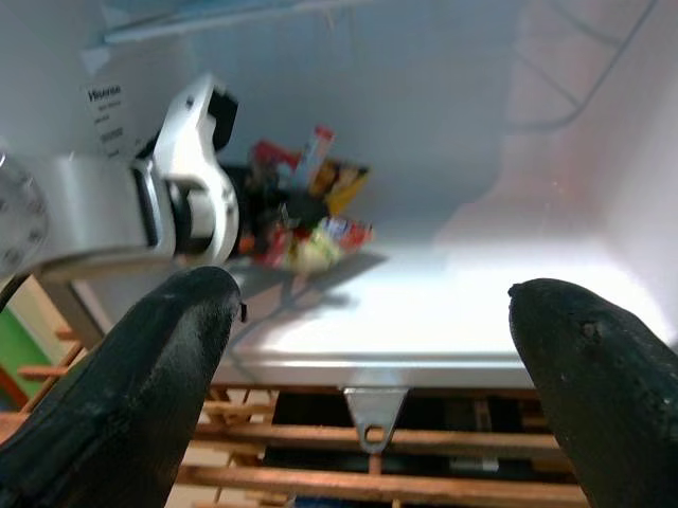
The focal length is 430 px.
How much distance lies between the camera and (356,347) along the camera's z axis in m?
0.275

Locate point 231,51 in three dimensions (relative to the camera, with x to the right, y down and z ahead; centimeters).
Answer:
(-8.7, -16.4, 35.6)

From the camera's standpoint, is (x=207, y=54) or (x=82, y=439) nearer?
(x=82, y=439)

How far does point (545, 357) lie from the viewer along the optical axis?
0.084 m

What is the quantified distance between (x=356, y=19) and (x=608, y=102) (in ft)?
0.641

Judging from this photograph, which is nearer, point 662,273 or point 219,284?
point 219,284

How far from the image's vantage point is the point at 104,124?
0.931 ft

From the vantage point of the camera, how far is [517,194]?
15.37 inches

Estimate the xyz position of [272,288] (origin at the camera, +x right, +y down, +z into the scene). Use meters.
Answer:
(-0.049, 0.030, 0.328)

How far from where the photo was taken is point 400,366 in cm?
27.0

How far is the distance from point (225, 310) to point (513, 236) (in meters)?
0.302

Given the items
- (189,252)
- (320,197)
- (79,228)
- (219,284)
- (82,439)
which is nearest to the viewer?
(82,439)

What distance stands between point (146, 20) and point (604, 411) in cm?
35.3

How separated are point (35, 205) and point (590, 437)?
0.650ft

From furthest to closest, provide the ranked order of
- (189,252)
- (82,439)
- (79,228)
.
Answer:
(189,252) > (79,228) > (82,439)

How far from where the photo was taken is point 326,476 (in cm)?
27.0

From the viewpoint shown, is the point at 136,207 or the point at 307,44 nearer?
the point at 136,207

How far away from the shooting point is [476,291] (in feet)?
0.981

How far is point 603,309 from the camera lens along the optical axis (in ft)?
0.245

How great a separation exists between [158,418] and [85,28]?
0.298m

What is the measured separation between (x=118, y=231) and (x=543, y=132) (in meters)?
0.347

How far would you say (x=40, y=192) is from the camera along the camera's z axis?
0.572 feet

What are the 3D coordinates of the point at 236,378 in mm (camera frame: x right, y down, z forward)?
(-69, 89, 297)
